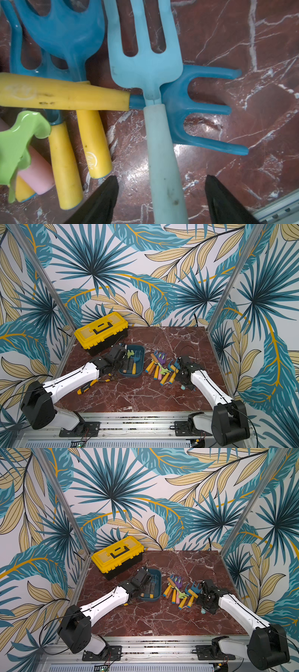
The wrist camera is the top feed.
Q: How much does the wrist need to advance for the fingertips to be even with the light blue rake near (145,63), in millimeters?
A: 54 millimeters
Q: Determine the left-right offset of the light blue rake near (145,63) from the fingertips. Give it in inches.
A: left by 0.6 inches
